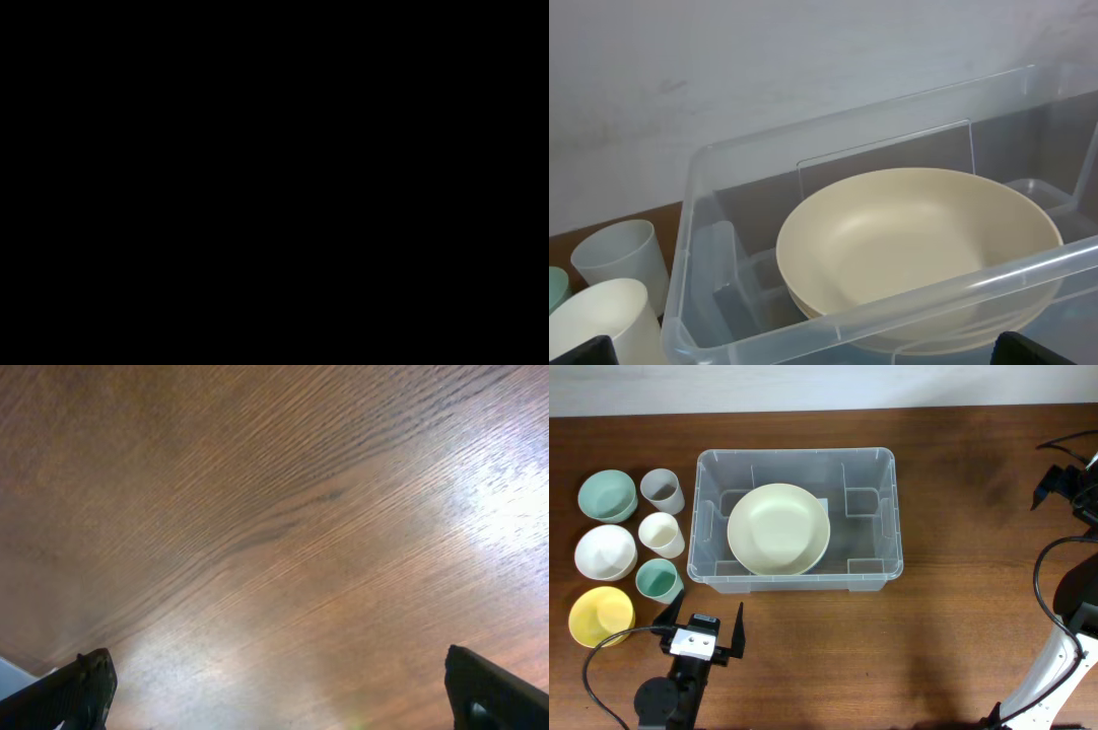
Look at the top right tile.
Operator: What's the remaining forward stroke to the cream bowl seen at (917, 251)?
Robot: 23.4 centimeters more.
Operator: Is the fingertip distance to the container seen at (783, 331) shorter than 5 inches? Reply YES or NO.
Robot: YES
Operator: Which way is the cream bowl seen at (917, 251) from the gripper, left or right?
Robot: Right, that's it.
